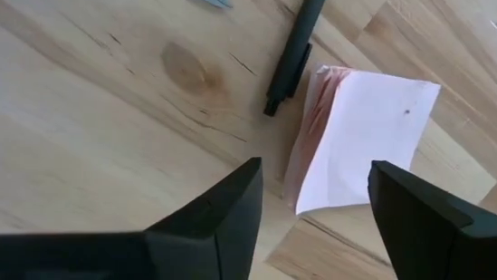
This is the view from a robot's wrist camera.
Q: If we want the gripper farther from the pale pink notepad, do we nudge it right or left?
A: left
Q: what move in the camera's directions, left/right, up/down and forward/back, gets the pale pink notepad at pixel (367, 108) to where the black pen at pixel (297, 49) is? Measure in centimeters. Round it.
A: left 4, then up 3, then back 0
